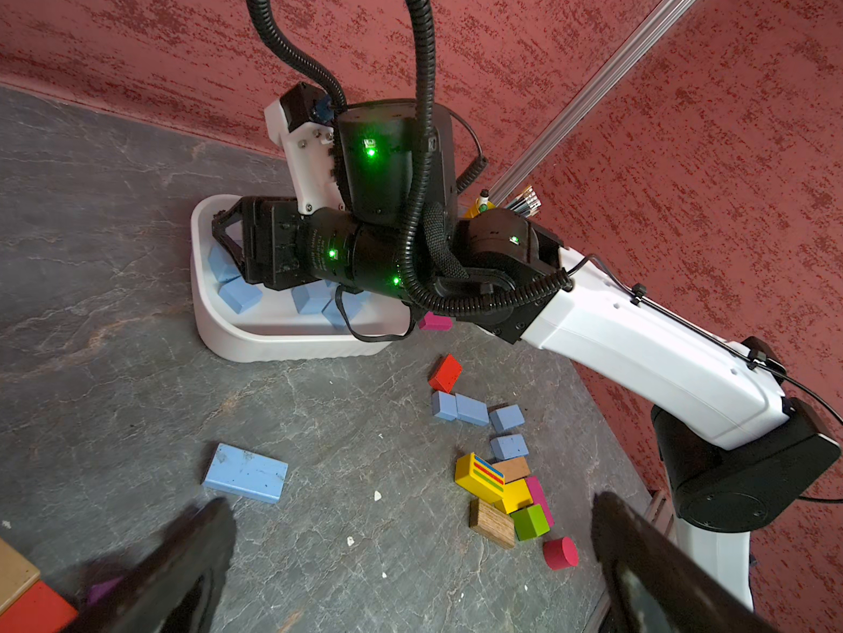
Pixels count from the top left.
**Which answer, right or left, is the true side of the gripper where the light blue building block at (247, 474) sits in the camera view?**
Left

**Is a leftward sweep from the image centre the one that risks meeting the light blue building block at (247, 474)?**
Yes

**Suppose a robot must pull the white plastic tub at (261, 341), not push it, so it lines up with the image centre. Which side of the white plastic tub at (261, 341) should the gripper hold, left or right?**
Right

